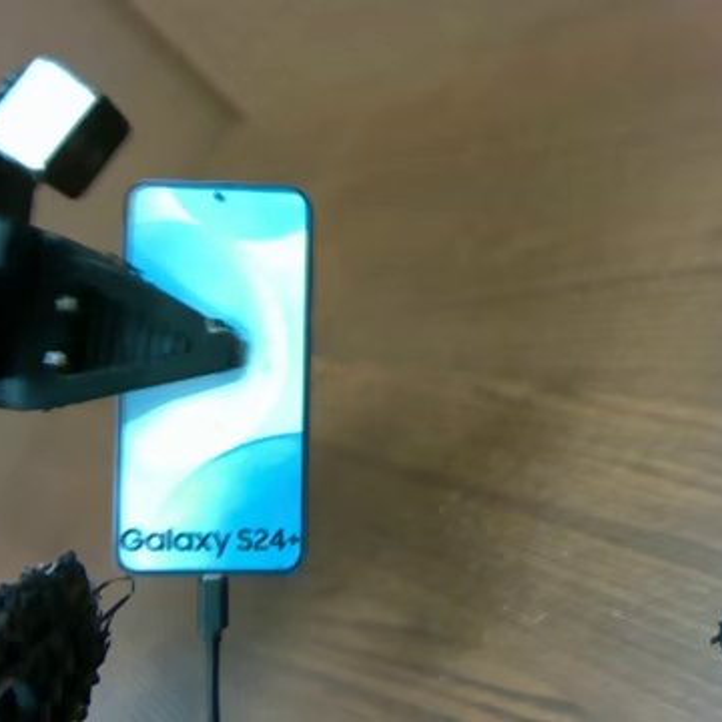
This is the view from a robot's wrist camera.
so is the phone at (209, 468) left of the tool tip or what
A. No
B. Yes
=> B
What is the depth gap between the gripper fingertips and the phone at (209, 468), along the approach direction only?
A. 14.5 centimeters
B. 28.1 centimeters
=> A
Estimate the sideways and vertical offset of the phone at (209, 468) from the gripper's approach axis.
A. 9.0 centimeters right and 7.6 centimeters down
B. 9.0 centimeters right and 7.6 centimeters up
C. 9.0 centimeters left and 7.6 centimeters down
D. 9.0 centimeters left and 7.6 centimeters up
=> C
